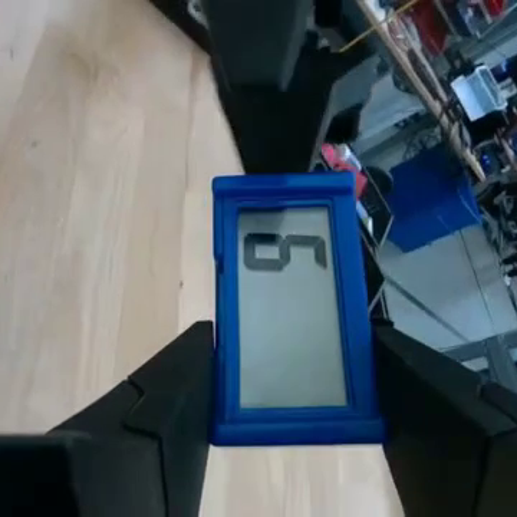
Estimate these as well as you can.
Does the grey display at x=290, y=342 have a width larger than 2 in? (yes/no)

no

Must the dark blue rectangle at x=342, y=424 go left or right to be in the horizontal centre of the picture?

left

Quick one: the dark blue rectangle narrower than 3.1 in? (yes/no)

yes

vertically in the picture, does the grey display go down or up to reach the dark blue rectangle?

down

